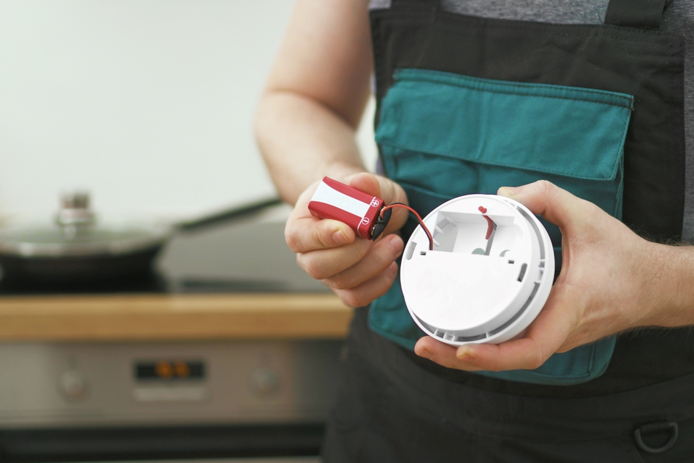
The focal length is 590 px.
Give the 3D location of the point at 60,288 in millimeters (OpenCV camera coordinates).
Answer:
(-497, 98, 1026)

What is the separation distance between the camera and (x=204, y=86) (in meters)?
1.47

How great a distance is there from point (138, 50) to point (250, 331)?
85 centimetres

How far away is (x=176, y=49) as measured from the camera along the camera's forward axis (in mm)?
1450

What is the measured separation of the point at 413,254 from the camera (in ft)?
1.45

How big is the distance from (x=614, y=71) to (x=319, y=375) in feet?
2.28

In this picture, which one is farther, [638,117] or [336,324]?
[336,324]

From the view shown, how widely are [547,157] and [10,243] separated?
35.4 inches

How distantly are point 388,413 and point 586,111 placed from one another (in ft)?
1.32

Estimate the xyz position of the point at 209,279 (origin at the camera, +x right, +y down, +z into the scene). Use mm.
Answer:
(-253, 88, 1084)

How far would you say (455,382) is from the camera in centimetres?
60

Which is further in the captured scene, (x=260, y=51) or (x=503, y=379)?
(x=260, y=51)

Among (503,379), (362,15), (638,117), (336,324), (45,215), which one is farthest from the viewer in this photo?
(45,215)

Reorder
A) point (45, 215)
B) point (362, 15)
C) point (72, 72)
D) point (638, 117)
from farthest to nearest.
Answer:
point (72, 72) > point (45, 215) > point (362, 15) > point (638, 117)

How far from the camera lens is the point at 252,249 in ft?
4.19

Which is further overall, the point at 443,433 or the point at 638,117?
the point at 443,433

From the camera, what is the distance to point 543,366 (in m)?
0.53

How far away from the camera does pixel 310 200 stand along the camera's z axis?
471mm

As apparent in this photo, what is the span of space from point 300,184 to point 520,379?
1.03 ft

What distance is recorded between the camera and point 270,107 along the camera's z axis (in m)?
0.78

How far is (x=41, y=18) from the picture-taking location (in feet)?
4.64

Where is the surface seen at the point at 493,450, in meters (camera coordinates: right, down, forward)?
(0.15, 0.22, 0.59)

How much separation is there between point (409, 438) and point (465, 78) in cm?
40
